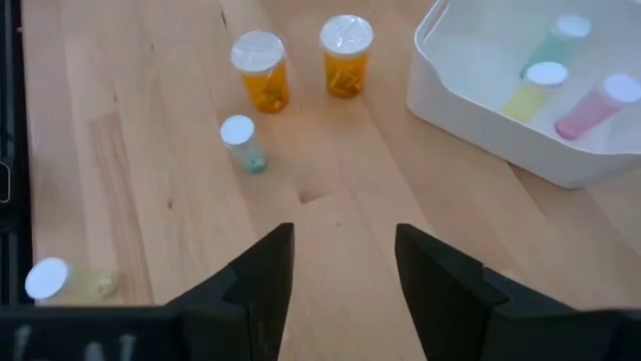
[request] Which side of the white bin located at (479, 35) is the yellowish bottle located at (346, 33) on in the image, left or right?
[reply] left
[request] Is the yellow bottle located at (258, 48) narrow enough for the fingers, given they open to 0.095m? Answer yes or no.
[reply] yes
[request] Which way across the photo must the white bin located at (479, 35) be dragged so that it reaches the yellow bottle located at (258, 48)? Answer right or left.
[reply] left
